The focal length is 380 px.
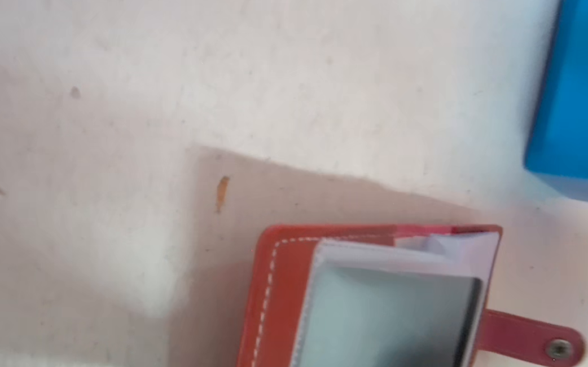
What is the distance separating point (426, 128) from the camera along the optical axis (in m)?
0.164

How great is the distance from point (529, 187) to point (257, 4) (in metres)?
0.197

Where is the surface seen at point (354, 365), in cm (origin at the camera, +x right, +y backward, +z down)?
(1.6, -10.1, 4.6)

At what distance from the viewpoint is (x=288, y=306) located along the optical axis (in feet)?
0.290

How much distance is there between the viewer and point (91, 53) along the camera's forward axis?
0.080 m

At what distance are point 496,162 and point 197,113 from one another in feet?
0.548

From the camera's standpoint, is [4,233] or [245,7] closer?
[4,233]

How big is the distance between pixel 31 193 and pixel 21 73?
0.074 ft

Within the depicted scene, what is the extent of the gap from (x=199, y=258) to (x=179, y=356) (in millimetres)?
27

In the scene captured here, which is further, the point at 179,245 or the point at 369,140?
the point at 369,140

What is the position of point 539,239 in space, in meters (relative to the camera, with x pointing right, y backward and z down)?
(0.147, -0.253, 0.034)

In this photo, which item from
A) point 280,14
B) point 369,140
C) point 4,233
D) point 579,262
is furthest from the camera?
point 579,262

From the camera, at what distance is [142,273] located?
0.090m

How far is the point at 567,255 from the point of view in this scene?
0.948 ft

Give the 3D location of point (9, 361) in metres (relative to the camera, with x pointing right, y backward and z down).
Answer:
(-0.062, -0.071, 0.036)

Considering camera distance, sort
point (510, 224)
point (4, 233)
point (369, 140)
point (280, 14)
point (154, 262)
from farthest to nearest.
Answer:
point (510, 224) > point (369, 140) > point (280, 14) > point (154, 262) > point (4, 233)

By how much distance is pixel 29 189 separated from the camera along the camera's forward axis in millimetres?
73

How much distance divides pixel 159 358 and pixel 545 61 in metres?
0.242

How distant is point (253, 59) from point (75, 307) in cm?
7.5

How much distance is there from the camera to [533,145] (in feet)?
0.745

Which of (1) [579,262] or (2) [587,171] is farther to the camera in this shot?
(1) [579,262]

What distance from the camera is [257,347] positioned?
0.087m

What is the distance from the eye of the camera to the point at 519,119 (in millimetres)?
221
